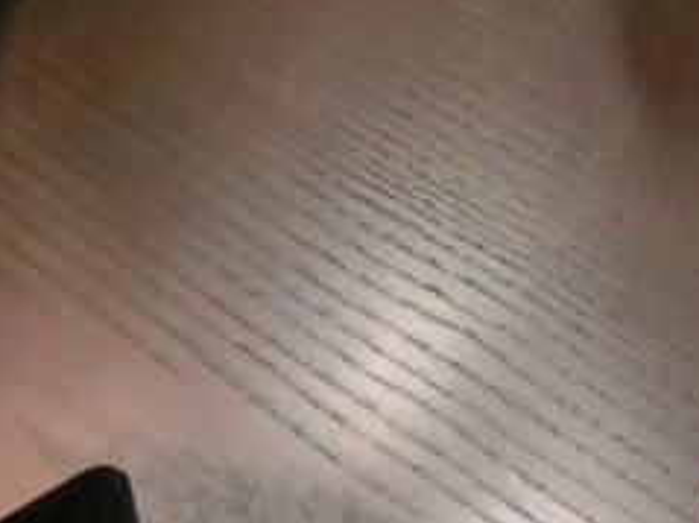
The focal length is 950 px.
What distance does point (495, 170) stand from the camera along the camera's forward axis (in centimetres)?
21.6

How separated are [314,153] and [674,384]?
0.100 metres

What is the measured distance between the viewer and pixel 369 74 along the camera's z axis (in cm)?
22.0

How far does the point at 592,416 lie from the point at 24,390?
15.0cm

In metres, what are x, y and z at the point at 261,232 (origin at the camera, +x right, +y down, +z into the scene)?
(-0.020, -0.007, 0.238)

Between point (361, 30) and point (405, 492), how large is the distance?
11.3 centimetres

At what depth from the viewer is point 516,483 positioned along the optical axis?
0.231 m

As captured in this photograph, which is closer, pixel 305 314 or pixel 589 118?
pixel 589 118

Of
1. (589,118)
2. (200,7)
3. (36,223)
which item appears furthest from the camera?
(36,223)

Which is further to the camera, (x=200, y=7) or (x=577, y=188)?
(x=200, y=7)

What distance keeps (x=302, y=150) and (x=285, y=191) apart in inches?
0.44

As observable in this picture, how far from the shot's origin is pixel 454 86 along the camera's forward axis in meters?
0.214

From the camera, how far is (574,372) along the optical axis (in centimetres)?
22.0

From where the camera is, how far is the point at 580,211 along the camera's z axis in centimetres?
21.1

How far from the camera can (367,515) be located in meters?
0.246

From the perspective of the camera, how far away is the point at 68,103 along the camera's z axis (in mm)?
248

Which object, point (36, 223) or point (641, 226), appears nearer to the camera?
point (641, 226)

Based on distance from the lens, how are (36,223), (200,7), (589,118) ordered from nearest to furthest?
(589,118), (200,7), (36,223)

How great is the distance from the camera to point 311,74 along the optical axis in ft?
0.738

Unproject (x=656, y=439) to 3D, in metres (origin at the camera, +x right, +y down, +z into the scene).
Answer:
(0.072, 0.042, 0.217)

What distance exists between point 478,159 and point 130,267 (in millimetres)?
94

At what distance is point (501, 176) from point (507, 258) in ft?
0.063

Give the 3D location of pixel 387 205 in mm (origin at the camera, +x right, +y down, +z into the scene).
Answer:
(10, -13, 226)
